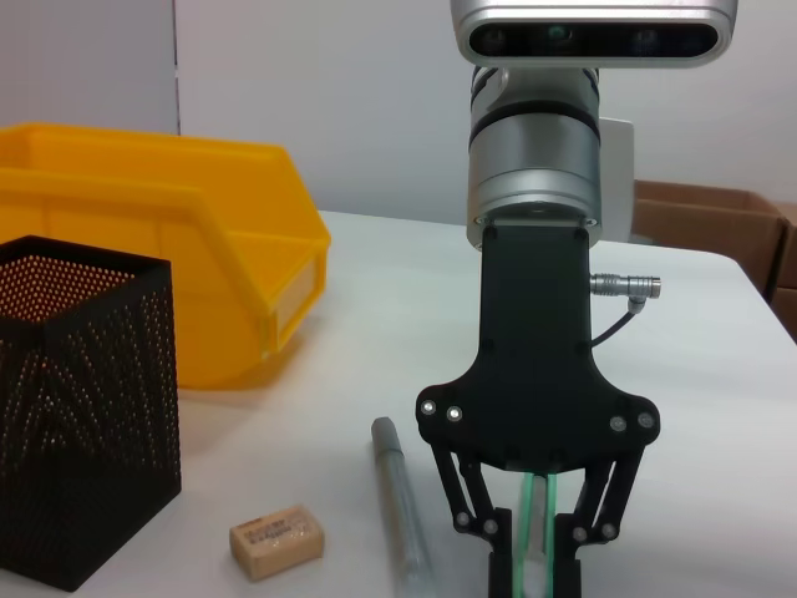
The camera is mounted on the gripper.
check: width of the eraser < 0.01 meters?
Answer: no
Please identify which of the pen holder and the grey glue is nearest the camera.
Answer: the pen holder
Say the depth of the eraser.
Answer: about 0.300 meters
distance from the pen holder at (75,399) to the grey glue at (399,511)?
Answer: about 0.139 meters
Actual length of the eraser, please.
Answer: about 0.036 meters
